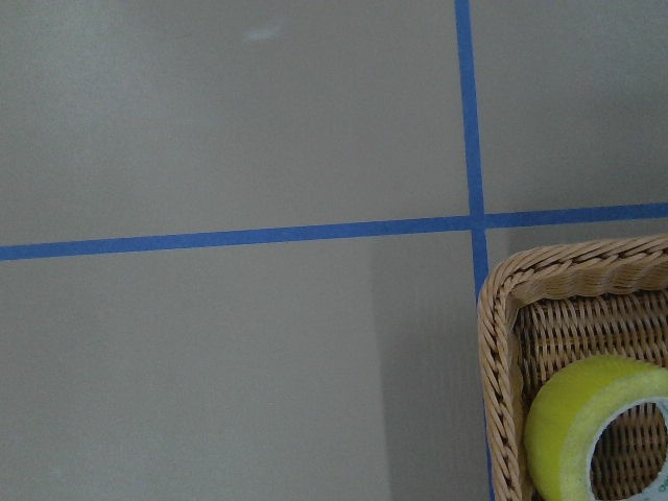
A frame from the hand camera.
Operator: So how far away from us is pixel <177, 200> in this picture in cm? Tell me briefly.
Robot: I'd say 34.6 centimeters.
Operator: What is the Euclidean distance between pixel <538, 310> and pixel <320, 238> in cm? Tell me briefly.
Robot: That's roughly 15.4 centimeters.
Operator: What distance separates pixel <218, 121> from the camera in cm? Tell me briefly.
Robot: The depth is 34.7 centimeters.
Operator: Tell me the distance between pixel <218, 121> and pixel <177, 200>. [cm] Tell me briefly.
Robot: I get 6.4 centimeters.
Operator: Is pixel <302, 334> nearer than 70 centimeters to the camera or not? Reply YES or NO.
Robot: YES
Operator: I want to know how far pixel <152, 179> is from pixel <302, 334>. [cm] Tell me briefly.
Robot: roughly 15.4 centimeters
